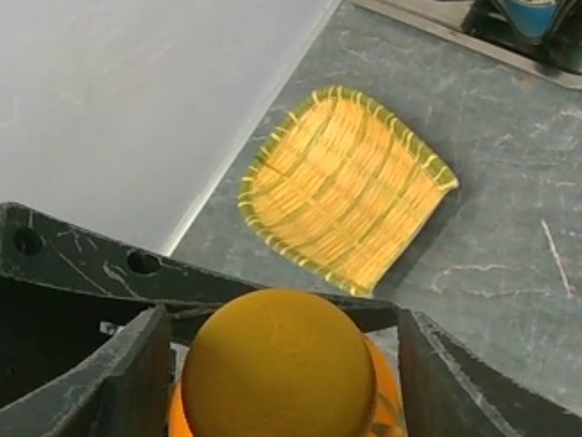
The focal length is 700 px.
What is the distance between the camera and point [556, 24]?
Measured from the camera, point [556, 24] is 57.4 cm away.
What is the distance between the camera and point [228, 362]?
Measured from the camera, point [228, 362] is 13.9 cm away.
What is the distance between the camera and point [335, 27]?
Measured from the camera, point [335, 27] is 77.5 cm away.
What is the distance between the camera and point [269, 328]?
Measured from the camera, point [269, 328] is 14.3 cm away.
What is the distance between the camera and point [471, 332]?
Measured from the camera, point [471, 332] is 54.6 cm away.
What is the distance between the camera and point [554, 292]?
Measured from the camera, point [554, 292] is 52.1 cm away.
